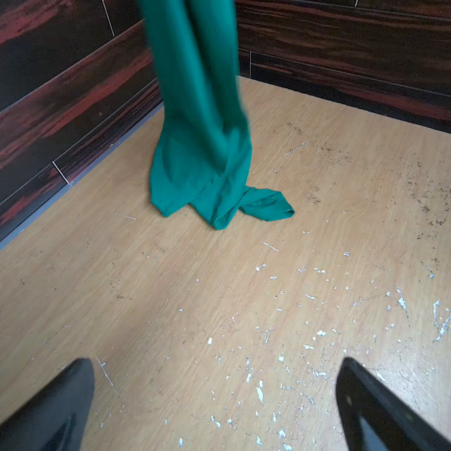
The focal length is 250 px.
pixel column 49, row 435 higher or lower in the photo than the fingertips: Lower.
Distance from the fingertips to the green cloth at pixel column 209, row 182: 0.382 meters.
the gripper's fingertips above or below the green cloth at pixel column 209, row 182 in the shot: Below.
